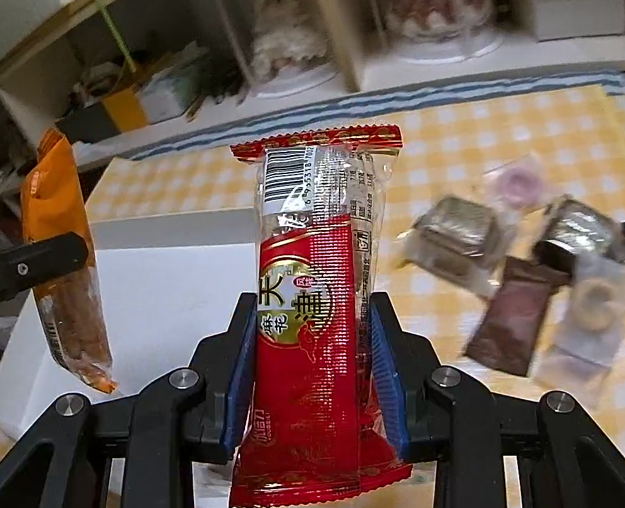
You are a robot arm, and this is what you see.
Prompt: Which is farther away in this picture, the surface at (285, 258) or the surface at (378, 54)?
Response: the surface at (378, 54)

Prompt: Which one is less deep in the scene, the surface at (522, 263) or the surface at (492, 36)?
Response: the surface at (522, 263)

Prompt: Depth-wise, how much farther is the surface at (489, 118) than the surface at (302, 495)?
Response: 27.4 centimetres

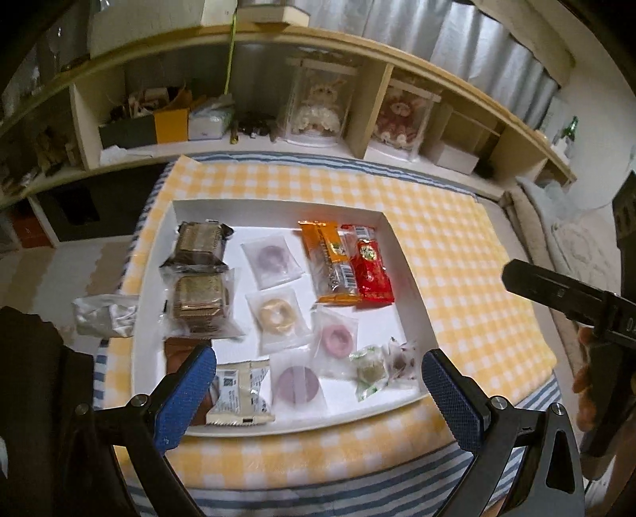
Prompt: Which is farther away in this picture, the surface at (362, 397) or the surface at (135, 408)?
Response: the surface at (362, 397)

Prompt: Which one is less deep in the scene, the surface at (423, 245) or the surface at (388, 166)?
Response: the surface at (423, 245)

